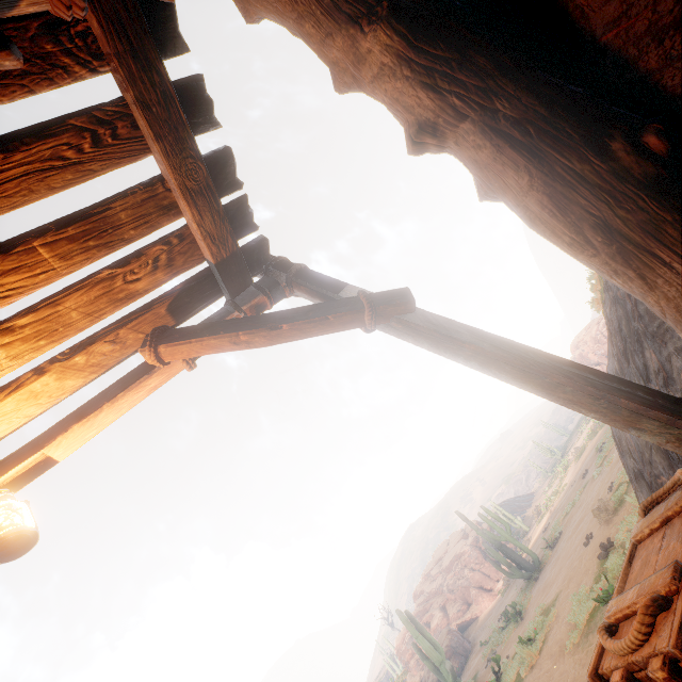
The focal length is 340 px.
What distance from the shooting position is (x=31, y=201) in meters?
2.05

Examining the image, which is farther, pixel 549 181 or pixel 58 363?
pixel 58 363

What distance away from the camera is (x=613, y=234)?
3.90 feet

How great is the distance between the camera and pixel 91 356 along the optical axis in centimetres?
267

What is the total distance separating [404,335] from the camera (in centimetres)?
269

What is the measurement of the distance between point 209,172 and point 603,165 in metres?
2.58

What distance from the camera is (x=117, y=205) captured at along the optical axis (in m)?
2.37

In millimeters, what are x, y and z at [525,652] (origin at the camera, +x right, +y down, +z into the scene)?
(4621, 7791, 8523)

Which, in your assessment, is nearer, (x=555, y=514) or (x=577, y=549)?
(x=577, y=549)

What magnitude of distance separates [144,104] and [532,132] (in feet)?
7.33

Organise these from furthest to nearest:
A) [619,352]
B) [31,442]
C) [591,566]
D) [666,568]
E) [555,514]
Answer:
[555,514] > [591,566] > [619,352] > [31,442] > [666,568]

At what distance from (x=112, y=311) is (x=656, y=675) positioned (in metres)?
3.49

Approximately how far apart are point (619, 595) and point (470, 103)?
7.30 feet

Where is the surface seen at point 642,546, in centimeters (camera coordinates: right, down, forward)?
(156, 106, 177)

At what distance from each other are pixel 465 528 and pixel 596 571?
1057 inches

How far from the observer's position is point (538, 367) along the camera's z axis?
6.93 feet

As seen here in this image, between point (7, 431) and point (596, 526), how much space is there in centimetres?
1367

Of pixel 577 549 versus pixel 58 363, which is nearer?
pixel 58 363

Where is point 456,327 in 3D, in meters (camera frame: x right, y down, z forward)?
(0.84, -0.10, 2.46)

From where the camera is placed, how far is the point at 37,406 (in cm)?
256

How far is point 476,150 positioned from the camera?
132cm

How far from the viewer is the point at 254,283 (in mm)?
3238

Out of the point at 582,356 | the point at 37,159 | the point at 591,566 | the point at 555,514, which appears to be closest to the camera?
the point at 37,159
